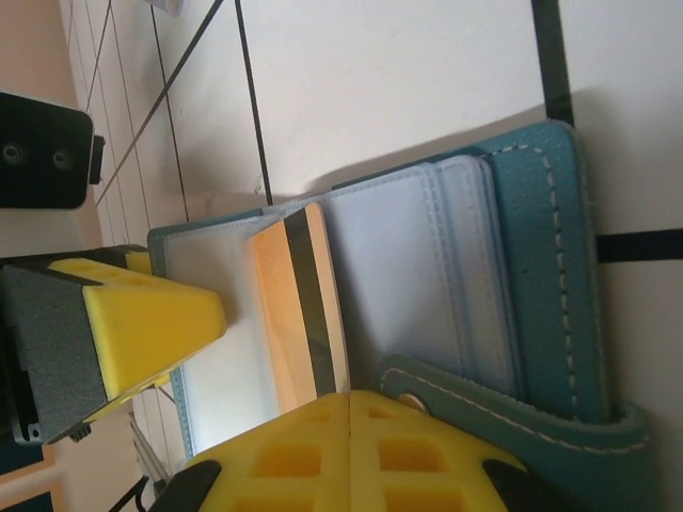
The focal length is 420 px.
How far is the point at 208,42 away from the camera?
0.167 meters

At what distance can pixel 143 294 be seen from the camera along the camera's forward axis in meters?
0.130

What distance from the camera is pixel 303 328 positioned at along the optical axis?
0.110 m

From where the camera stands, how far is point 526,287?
0.211 feet

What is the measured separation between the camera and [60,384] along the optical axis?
0.435 feet

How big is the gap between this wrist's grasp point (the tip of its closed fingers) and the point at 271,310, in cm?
4.3

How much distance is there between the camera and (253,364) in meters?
0.137

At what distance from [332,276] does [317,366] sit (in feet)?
0.083

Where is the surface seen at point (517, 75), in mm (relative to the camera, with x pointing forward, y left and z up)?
(68, -29, 30)

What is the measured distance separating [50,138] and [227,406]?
4.94 inches

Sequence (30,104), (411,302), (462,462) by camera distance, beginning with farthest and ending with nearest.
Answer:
(30,104)
(411,302)
(462,462)

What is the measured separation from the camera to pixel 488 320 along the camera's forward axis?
0.070 m

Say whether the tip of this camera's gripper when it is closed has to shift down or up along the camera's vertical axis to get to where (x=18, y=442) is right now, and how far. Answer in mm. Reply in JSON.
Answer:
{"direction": "down", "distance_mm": 30}

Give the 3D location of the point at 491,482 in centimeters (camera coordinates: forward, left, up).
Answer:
(5.7, -2.1, -3.0)

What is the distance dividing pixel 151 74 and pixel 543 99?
242mm

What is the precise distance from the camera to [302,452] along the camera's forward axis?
70 millimetres

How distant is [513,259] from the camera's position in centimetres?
6.6

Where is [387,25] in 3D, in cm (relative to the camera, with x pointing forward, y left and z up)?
(8.9, -1.0, 5.0)

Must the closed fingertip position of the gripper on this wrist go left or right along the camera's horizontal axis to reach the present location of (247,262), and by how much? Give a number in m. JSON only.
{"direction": "left", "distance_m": 0.032}

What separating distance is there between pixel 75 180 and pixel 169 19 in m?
0.091

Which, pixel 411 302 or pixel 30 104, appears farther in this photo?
pixel 30 104

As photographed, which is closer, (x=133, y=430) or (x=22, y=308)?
(x=22, y=308)

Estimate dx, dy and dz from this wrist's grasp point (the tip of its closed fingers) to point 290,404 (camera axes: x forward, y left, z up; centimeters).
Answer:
(2.6, 1.6, -0.6)

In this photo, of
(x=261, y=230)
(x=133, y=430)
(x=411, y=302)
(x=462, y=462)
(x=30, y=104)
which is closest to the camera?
(x=462, y=462)

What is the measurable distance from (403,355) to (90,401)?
104mm

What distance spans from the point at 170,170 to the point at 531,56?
8.58 inches

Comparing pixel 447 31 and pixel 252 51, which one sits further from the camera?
pixel 252 51
